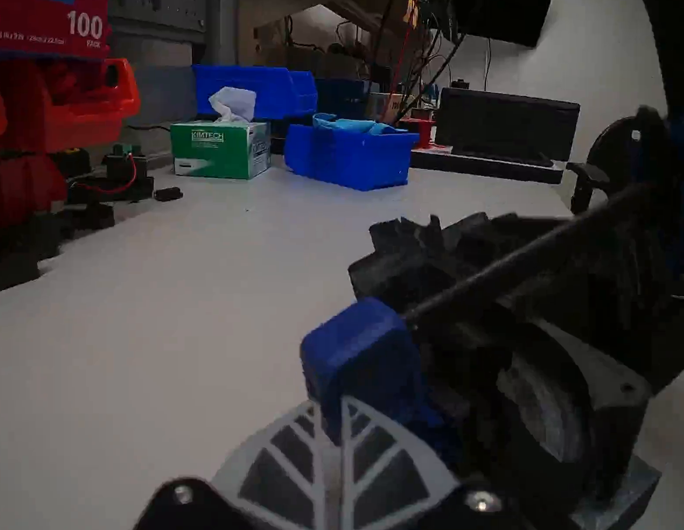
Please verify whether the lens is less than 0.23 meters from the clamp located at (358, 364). yes
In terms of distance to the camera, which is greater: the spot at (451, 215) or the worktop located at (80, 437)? the spot at (451, 215)
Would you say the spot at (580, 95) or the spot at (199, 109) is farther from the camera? the spot at (580, 95)
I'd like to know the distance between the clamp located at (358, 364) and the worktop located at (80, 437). 0.123 meters
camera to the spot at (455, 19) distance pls 1.381 meters
